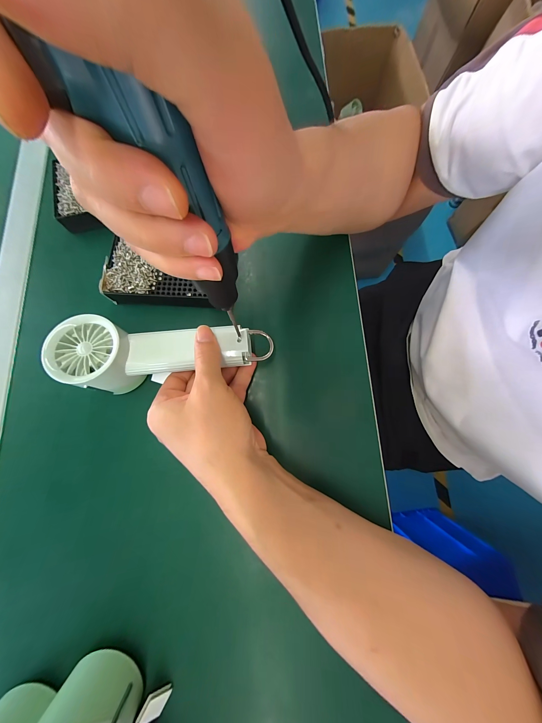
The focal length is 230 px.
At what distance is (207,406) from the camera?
0.536 ft

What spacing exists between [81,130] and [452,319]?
1.138 feet

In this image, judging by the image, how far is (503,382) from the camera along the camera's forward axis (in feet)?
0.766

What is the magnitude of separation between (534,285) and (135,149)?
0.949 feet

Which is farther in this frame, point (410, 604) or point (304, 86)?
point (304, 86)

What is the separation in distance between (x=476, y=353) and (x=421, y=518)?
0.879 metres

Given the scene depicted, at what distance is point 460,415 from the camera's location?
257 millimetres

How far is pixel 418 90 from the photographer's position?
932 mm

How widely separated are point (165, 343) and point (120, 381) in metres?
0.060

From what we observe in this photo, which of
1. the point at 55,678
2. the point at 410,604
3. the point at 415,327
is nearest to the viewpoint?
the point at 410,604

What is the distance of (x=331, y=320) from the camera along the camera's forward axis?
27.9 centimetres

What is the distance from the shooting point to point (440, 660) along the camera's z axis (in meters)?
0.145

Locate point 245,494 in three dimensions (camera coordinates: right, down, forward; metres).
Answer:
(-0.017, 0.088, 0.154)

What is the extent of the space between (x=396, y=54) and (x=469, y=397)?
1332 millimetres

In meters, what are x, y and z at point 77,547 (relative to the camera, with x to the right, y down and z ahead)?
(-0.221, 0.212, 0.266)

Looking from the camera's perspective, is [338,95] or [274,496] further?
[338,95]

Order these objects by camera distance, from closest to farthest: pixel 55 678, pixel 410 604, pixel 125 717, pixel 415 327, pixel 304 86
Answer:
1. pixel 410 604
2. pixel 125 717
3. pixel 55 678
4. pixel 415 327
5. pixel 304 86

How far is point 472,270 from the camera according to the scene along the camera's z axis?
25.1 centimetres

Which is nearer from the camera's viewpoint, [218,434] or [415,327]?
[218,434]

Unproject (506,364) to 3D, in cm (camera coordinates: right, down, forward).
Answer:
(23.6, 0.3, 23.3)

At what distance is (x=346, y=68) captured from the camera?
2.843 feet

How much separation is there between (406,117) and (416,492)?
114.3 cm

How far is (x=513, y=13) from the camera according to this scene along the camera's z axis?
2.918 ft
